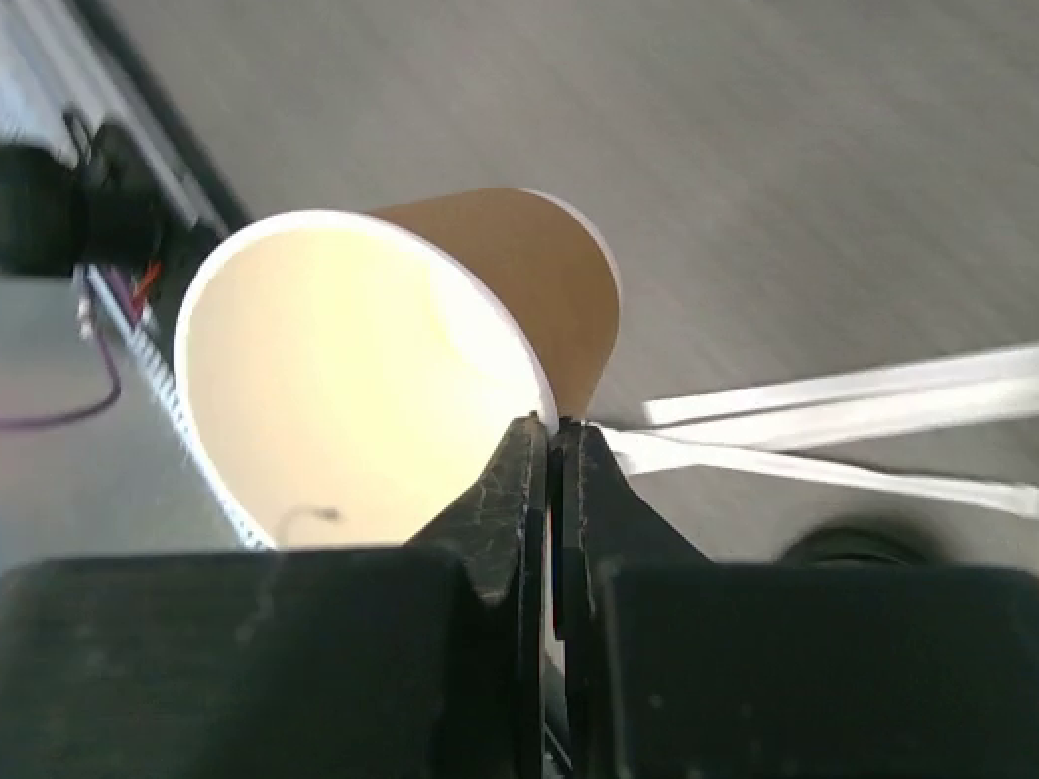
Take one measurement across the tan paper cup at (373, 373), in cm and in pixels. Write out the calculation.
Actual size ~ 9.5 cm
Edge pixels: (181, 396), (611, 346)
Apparent size = sqrt((611 - 181)**2 + (396 - 346)**2) = 433 px
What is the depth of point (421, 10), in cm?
48.7
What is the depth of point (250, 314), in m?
0.171
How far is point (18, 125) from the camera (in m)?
0.684
